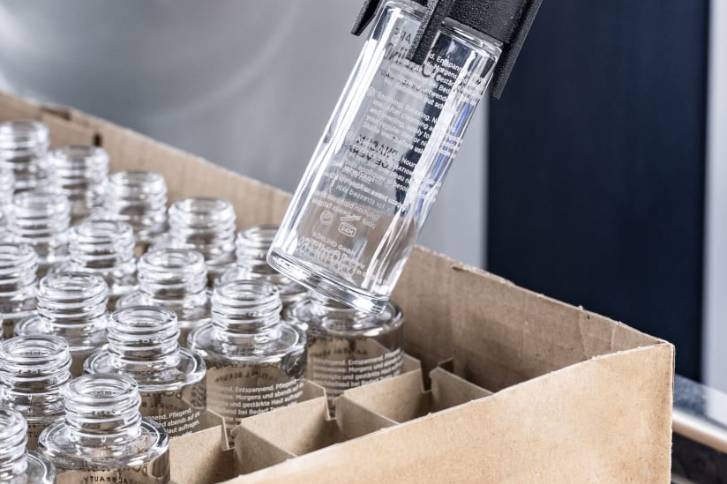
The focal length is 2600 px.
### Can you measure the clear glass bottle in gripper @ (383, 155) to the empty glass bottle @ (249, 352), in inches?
4.0

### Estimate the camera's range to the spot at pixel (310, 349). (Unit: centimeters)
94.5

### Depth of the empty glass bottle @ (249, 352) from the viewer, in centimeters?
91.0

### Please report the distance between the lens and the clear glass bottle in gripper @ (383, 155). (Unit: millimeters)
856

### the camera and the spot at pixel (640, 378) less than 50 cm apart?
No.

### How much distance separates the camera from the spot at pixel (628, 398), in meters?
0.875

